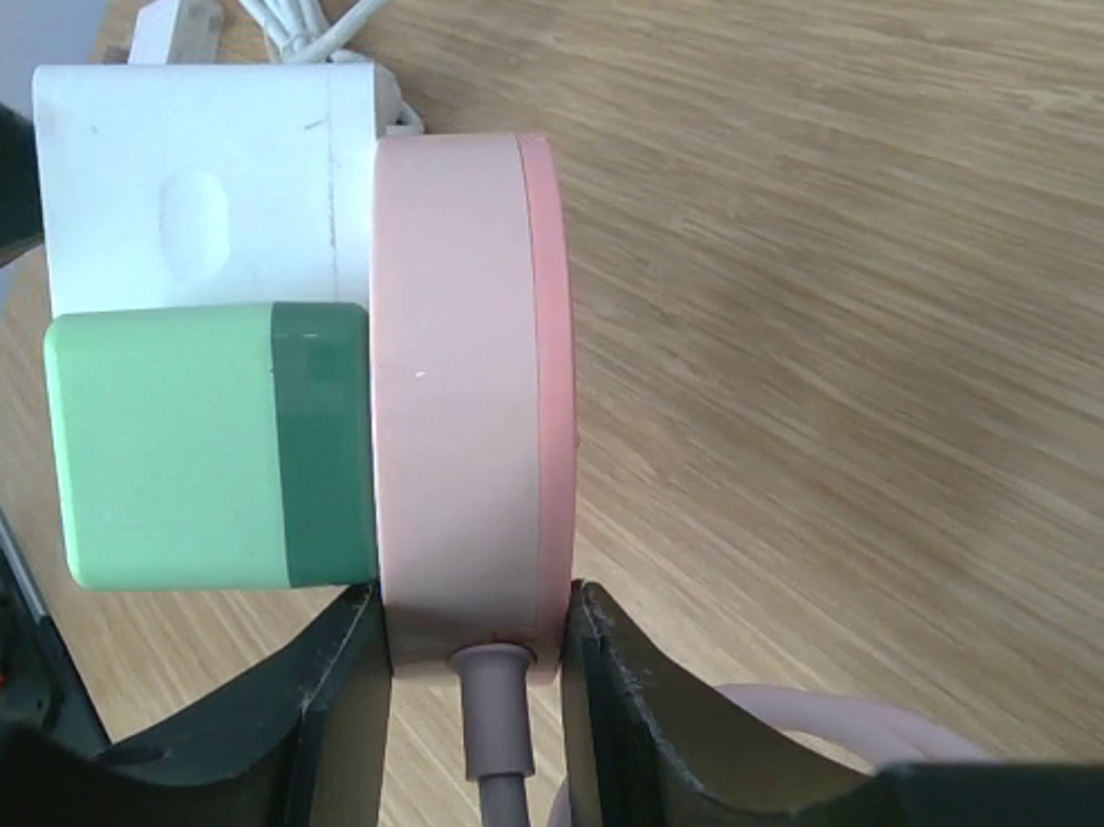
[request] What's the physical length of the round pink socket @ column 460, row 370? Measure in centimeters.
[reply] The true length of the round pink socket @ column 460, row 370, not its pixel size, is 7.6 centimeters.
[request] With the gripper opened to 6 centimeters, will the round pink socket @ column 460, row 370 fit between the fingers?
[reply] Yes.
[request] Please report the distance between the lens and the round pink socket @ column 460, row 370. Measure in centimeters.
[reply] In this image, the depth of the round pink socket @ column 460, row 370 is roughly 11.8 centimeters.
